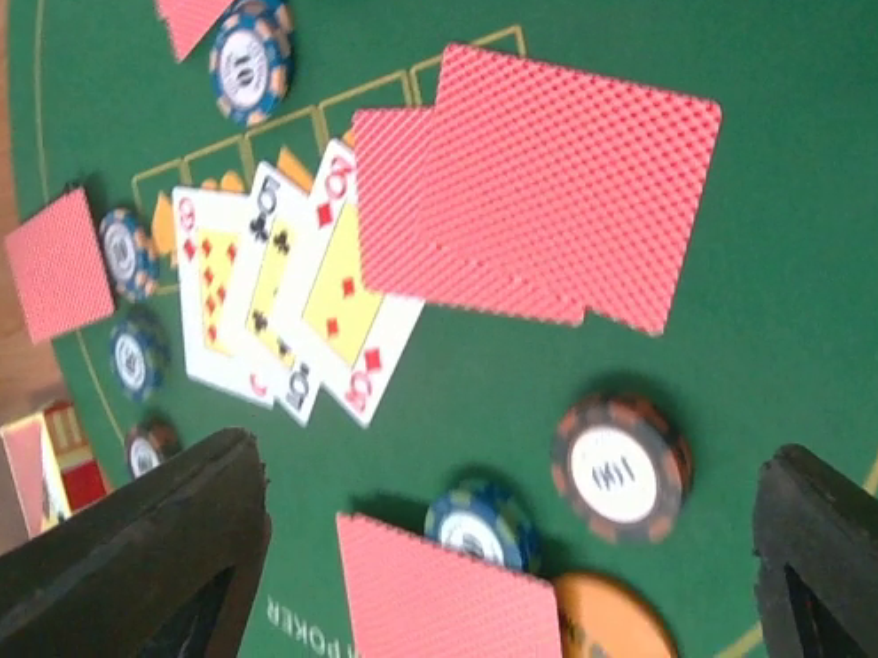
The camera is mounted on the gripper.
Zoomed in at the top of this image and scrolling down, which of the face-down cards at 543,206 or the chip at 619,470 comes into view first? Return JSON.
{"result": "the face-down cards"}
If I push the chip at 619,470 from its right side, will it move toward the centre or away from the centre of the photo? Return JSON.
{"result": "toward the centre"}
